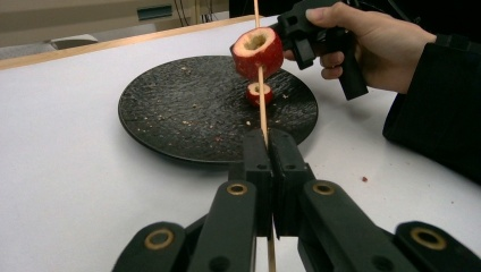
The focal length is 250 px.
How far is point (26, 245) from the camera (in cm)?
15.9
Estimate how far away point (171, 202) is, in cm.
19.0
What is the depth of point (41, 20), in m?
1.165
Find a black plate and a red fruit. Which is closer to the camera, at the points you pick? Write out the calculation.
Black plate: at (187, 115), depth ≈ 25.9 cm
Red fruit: at (255, 50), depth ≈ 19.1 cm
Compare the depths: 19.1 < 25.9
Answer: red fruit
